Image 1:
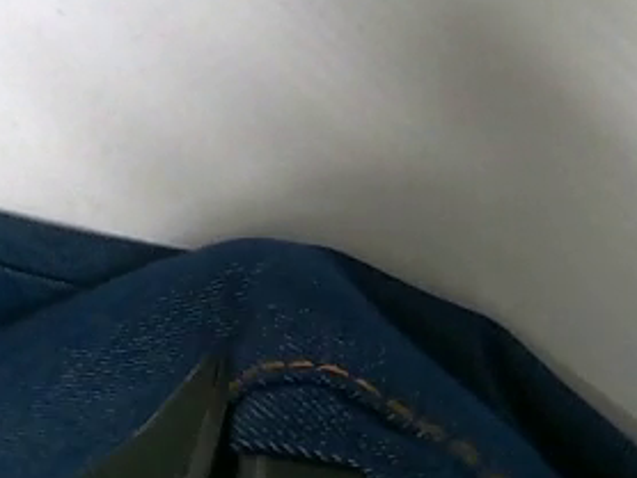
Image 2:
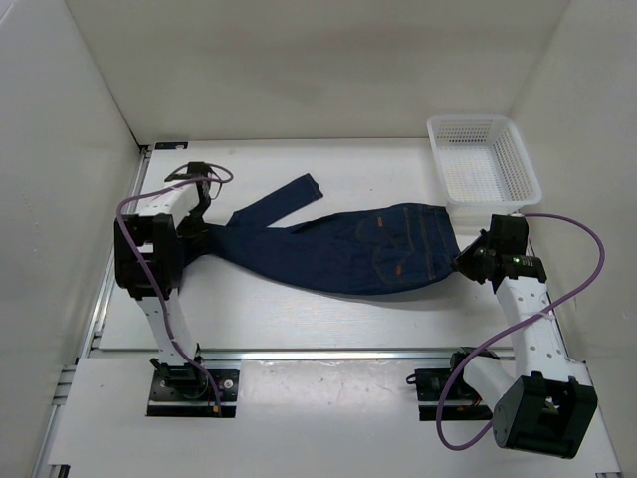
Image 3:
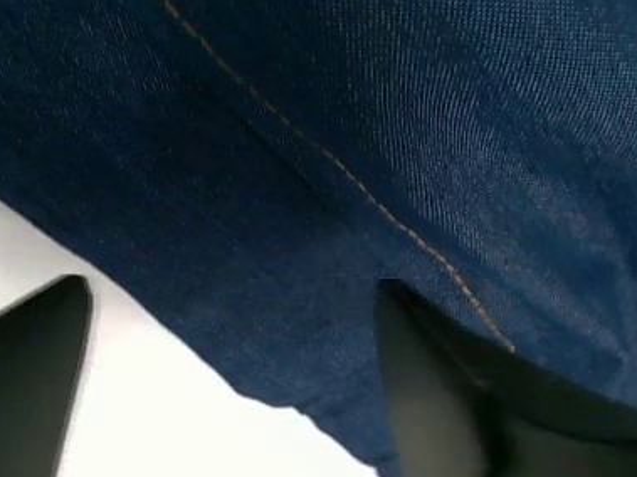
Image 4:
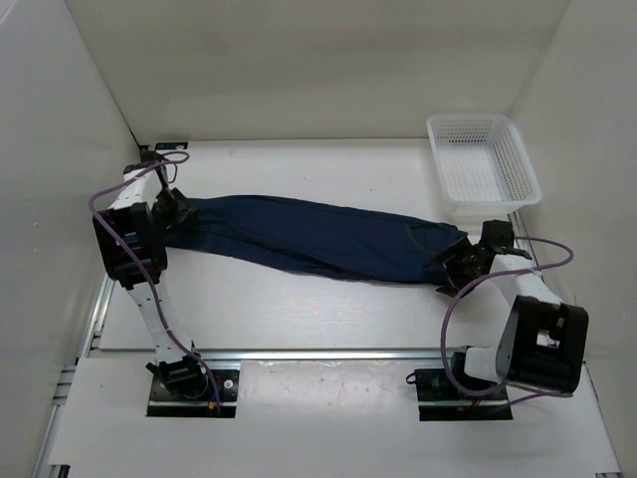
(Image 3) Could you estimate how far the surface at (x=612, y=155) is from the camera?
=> roughly 16 cm
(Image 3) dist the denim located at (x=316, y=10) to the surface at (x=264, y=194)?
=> roughly 5 cm
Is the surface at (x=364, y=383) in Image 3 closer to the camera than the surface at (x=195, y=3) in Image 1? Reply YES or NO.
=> NO
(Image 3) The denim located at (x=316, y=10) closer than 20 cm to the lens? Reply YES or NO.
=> YES
